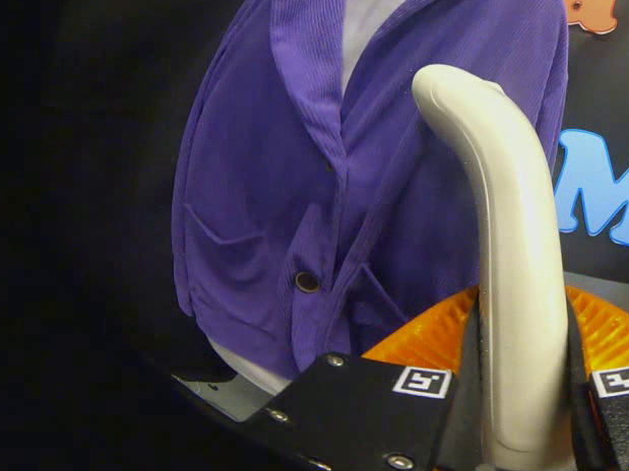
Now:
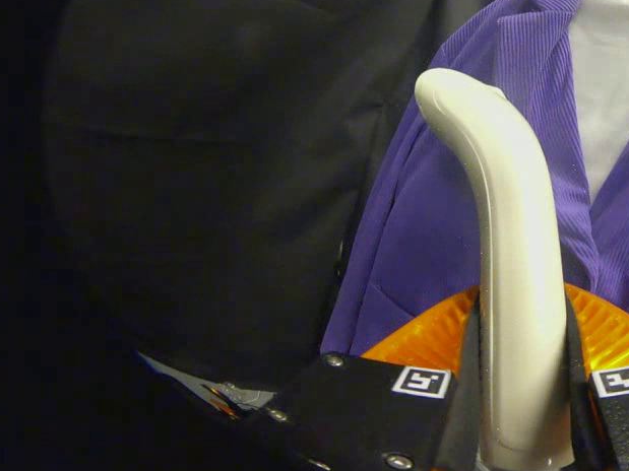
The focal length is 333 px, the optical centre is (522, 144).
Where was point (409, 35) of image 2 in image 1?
hidden
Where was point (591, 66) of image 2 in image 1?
out of view
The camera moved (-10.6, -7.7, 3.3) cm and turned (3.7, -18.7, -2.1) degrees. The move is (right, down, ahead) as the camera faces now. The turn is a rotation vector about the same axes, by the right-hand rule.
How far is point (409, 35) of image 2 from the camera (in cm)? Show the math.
Match in image 1: hidden, so can't triangulate
Depth by eye ≈ 86.8 cm
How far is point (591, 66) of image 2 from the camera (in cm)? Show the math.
Match in image 1: out of view, so can't triangulate
Depth by eye ≈ 24.1 cm
